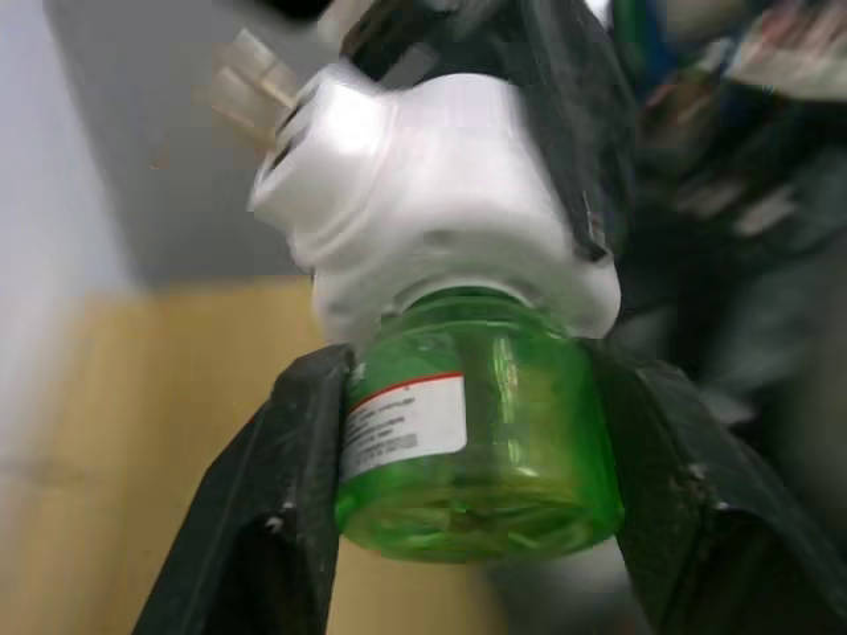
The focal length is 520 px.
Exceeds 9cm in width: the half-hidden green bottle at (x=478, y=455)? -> no
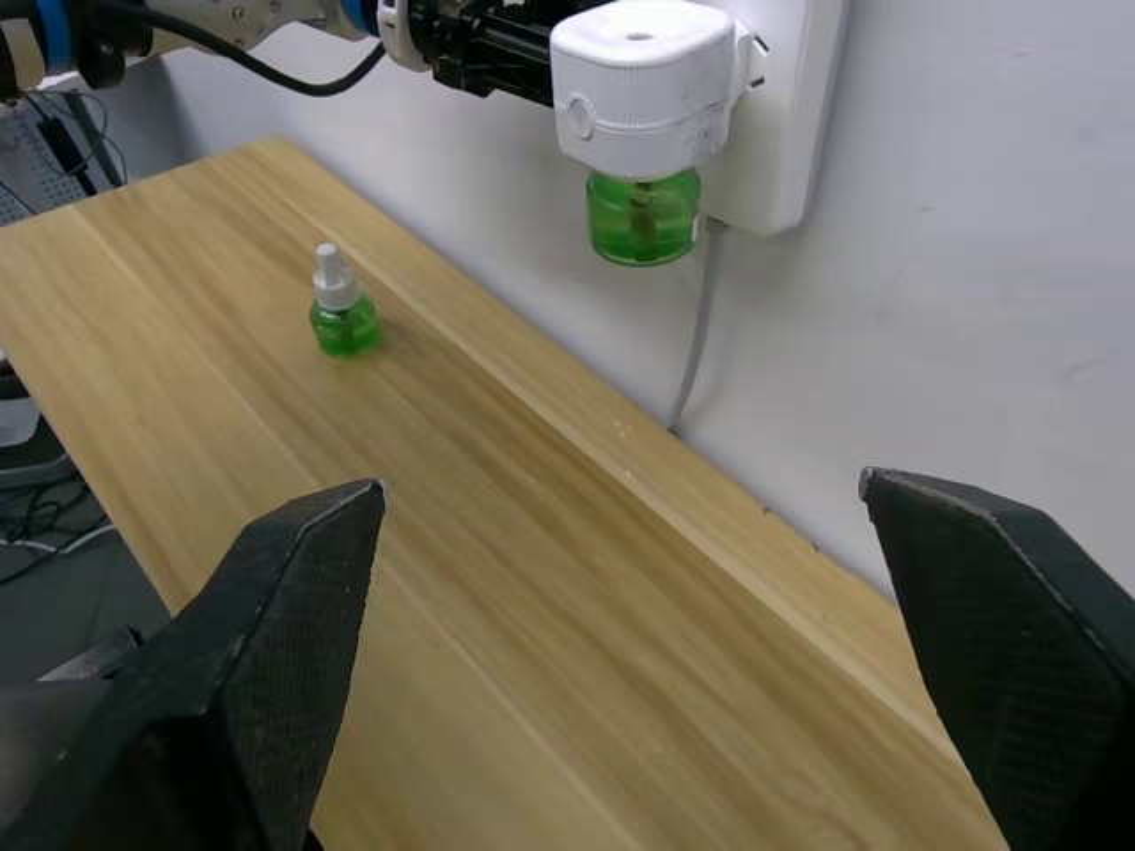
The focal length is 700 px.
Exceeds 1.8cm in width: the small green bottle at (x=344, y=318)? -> yes
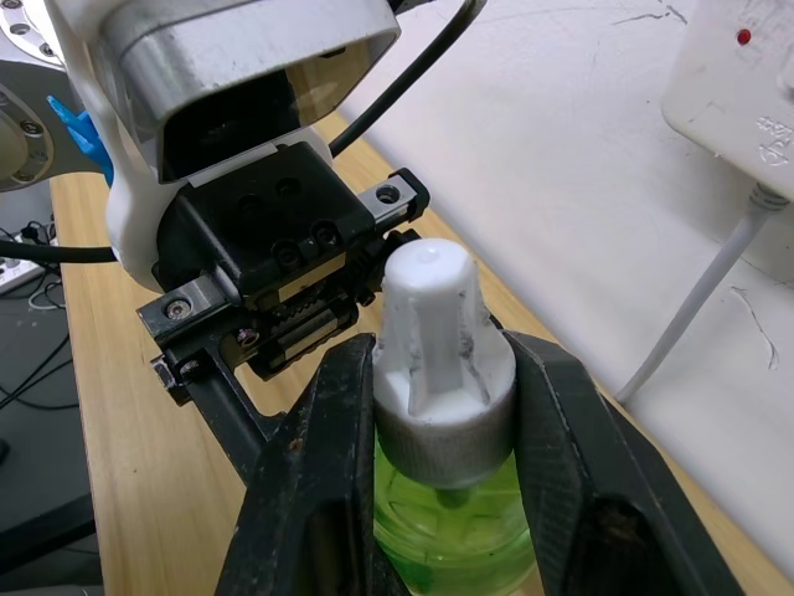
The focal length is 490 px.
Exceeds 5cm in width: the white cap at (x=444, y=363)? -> no
